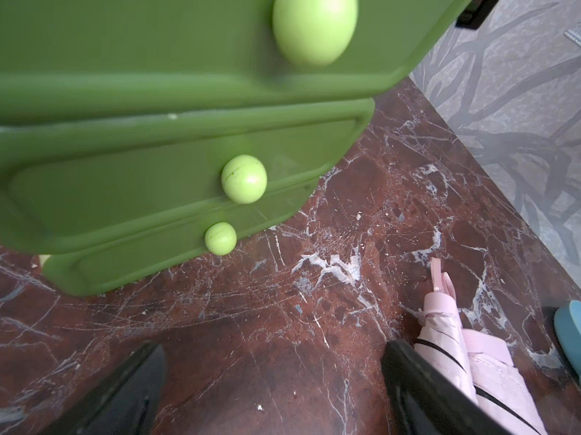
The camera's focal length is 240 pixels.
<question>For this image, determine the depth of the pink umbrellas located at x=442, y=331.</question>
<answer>about 23.2 cm</answer>
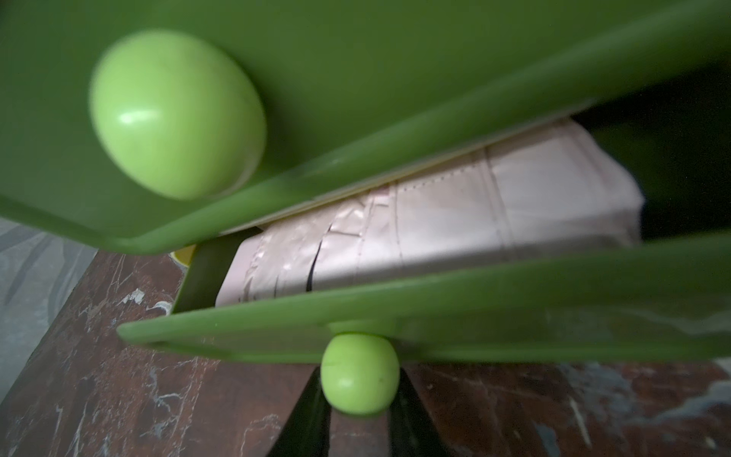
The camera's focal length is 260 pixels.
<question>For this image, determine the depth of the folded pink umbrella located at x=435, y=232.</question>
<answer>about 6.5 cm</answer>
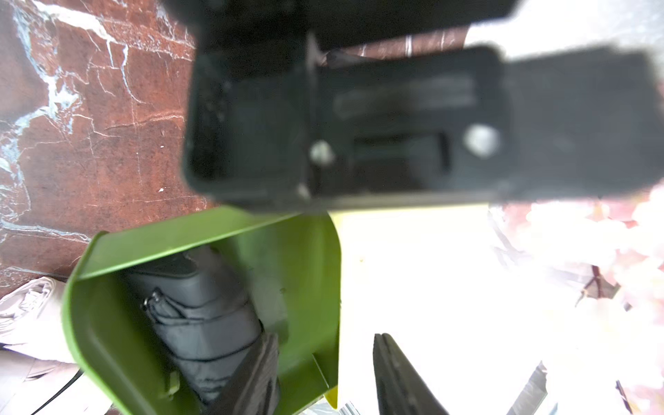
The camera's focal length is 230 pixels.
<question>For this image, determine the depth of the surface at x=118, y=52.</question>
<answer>about 20.1 cm</answer>
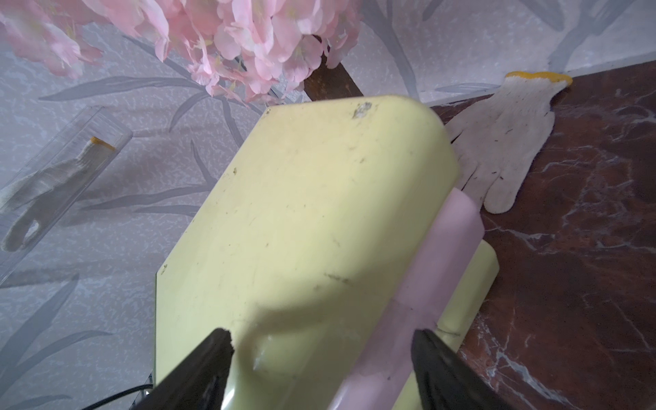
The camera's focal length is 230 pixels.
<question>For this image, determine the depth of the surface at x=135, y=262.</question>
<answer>about 53.3 cm</answer>
